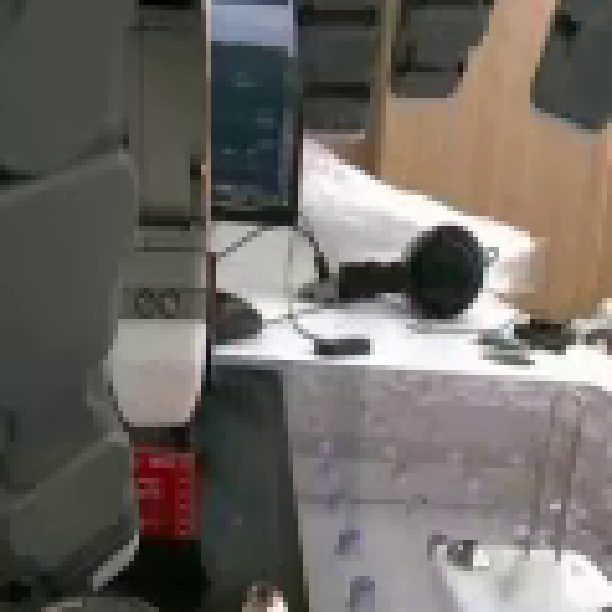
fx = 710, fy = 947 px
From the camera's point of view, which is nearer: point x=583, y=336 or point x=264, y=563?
point x=264, y=563
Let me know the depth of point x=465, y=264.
approximately 95.8 centimeters
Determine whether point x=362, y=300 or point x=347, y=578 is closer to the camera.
point x=347, y=578
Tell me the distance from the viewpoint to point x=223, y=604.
approximately 14.1 centimeters
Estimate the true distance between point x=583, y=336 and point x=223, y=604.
approximately 247.4 centimeters
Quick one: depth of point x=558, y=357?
approximately 82.0 centimeters
